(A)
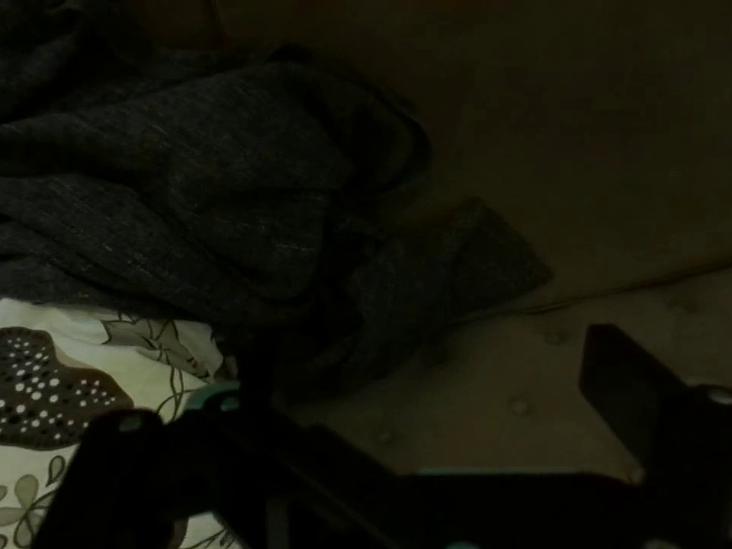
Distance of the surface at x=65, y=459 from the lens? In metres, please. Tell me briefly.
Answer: Somewhere near 0.438 m.
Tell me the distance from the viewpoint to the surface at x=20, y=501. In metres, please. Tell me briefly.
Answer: About 0.420 m.
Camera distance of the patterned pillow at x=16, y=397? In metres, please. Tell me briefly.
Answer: About 0.464 m.
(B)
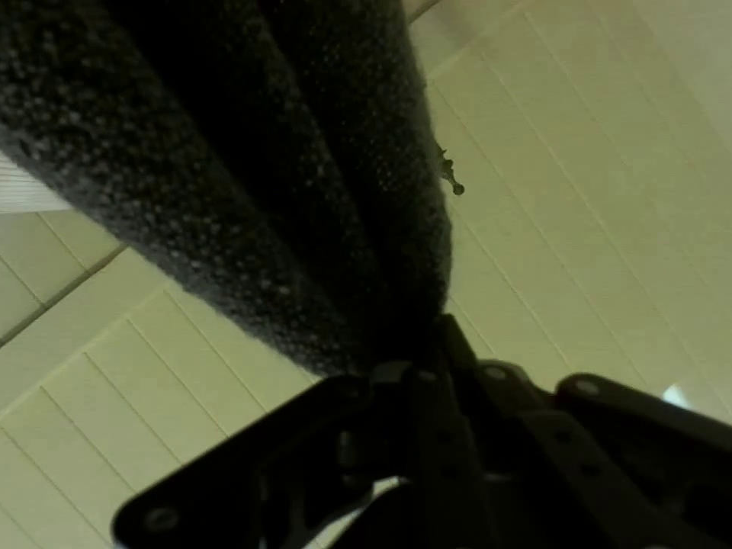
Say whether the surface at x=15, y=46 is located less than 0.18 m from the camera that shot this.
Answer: yes
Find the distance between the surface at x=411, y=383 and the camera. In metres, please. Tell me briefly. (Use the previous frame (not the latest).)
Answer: 0.702 m or so.
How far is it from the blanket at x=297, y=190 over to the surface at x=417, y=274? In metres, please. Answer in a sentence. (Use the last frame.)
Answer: They're about 0.042 m apart.
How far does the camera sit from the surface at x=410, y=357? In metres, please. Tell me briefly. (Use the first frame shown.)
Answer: Looks like 0.707 m.
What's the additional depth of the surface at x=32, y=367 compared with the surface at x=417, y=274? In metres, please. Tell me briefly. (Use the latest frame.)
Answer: 0.629 m, approximately.
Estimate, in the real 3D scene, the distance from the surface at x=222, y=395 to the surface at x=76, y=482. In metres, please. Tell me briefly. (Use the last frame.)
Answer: Roughly 0.255 m in a straight line.
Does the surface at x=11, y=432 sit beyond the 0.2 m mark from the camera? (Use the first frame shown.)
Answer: yes
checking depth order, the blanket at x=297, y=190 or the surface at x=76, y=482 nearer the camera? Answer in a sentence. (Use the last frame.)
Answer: The nearer one is the blanket at x=297, y=190.
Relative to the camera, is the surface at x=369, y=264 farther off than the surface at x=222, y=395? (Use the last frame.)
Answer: no
